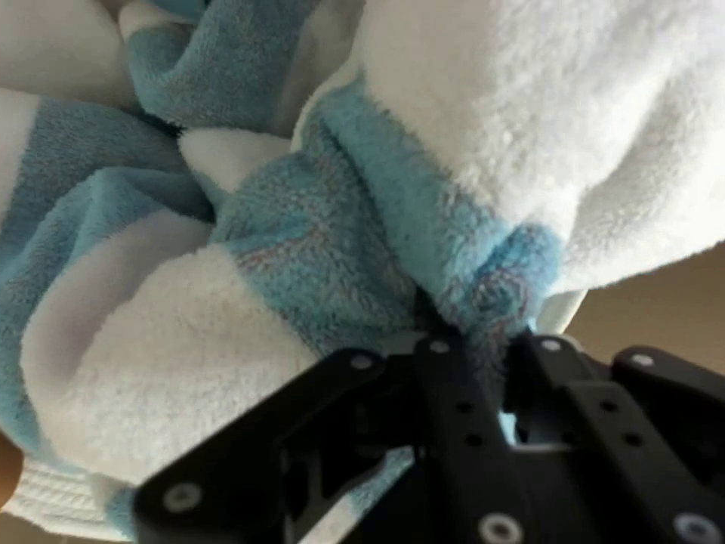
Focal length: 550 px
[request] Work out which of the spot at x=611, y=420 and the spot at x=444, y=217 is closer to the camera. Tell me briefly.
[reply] The spot at x=611, y=420 is nearer the lens.
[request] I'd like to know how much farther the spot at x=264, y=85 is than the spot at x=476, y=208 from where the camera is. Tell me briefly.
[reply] About 0.091 metres.
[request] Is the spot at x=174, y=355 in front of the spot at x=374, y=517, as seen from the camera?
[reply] No
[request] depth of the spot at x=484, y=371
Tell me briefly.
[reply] Looks like 0.137 metres.
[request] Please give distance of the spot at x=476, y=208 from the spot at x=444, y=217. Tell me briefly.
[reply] It comes to 0.007 metres.
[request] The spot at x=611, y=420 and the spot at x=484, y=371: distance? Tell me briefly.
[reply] I'd say 0.044 metres.
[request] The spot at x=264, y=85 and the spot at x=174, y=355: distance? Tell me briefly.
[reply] That's roughly 0.115 metres.
